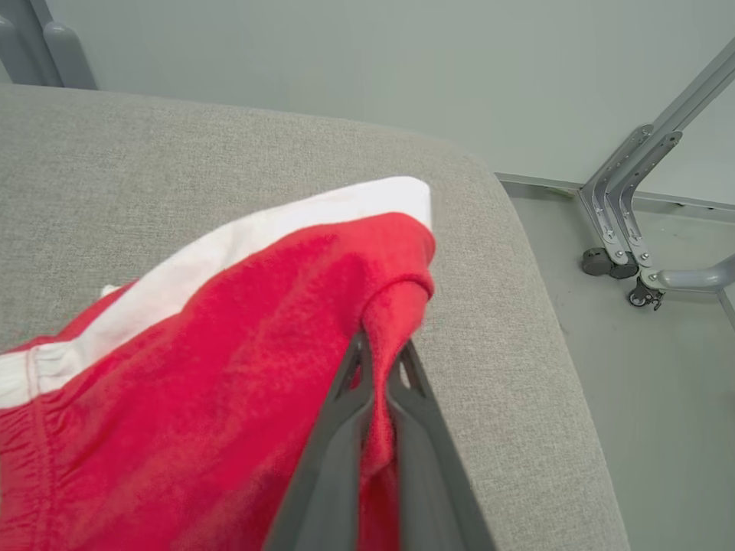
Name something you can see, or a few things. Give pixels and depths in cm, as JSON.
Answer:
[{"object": "garment", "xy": [188, 367], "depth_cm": 14.0}]

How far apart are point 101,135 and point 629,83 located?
2.569 ft

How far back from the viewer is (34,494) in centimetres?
13.0

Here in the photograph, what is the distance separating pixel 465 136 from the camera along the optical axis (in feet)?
2.333

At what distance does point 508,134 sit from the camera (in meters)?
0.717

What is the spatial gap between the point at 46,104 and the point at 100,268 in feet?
0.487

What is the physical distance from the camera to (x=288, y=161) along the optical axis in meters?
0.287

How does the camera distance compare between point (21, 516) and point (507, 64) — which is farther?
point (507, 64)

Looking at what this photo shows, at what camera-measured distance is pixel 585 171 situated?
818 millimetres

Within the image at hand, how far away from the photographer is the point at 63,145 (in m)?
0.243

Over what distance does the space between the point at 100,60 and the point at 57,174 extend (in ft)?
1.378

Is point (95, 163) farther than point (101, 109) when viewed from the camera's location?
No

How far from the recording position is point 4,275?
7.39 inches

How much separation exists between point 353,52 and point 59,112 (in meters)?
0.416

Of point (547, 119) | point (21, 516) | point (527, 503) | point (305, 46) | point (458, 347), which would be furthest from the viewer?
point (547, 119)

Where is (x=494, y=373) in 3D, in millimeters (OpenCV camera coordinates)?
(75, 57, 216)

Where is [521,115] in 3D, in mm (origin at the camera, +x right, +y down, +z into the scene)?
(275, -285, 687)

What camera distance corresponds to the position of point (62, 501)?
0.424 ft
